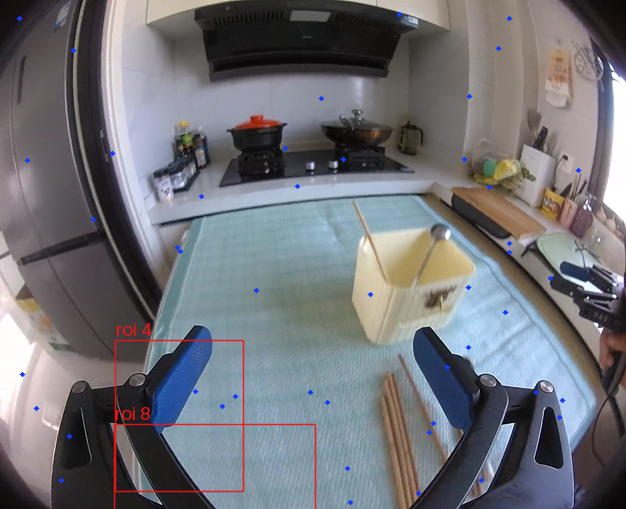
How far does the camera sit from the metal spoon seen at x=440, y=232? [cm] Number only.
36.9

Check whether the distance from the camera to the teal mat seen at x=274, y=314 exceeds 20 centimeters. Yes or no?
yes

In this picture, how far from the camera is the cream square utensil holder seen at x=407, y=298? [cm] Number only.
28.1

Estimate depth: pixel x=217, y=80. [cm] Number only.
82.4

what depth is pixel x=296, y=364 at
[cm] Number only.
33.0

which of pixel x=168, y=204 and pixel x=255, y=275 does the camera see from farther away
pixel x=168, y=204

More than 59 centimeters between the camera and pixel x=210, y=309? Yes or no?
no

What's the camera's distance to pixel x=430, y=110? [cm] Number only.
95.4

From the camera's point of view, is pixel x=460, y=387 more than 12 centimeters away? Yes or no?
no

